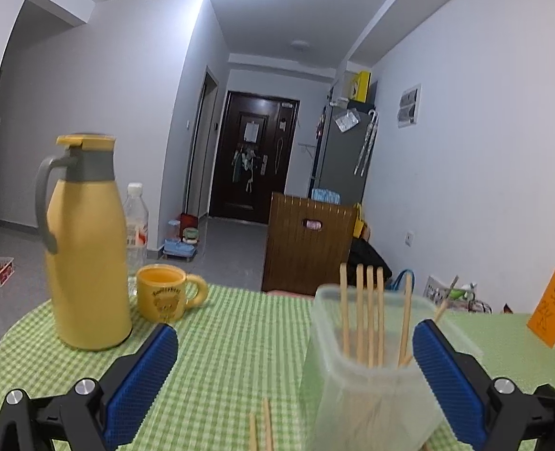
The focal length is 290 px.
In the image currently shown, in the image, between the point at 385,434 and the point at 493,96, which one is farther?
the point at 493,96

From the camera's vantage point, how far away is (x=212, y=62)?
327.0 cm

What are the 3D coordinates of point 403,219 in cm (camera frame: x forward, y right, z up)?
(204.8, 93.3, 5.3)

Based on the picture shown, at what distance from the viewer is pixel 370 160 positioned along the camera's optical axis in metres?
2.997

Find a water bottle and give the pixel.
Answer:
[136, 231]

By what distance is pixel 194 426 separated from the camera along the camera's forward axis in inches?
11.11

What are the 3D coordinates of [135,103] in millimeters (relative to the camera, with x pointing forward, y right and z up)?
(2369, -1343, 1159)

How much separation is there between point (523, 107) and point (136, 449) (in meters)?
1.598

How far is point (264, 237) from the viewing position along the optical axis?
411.8cm

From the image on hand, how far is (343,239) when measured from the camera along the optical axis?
1.318 m

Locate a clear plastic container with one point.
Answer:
(363,403)

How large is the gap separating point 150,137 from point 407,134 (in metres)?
2.234

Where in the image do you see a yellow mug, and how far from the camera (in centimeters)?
(167, 293), 48.3 centimeters

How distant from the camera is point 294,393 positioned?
37.0cm

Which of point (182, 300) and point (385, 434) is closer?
point (385, 434)

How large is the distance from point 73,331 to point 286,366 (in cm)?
34.4

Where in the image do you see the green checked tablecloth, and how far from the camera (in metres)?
(225, 350), 0.450 metres

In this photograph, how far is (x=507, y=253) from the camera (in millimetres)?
957

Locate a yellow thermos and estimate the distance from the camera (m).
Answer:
(84, 245), 0.334 m

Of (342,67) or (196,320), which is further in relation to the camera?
(342,67)

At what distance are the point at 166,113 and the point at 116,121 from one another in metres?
0.536

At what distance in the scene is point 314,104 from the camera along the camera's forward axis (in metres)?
4.526
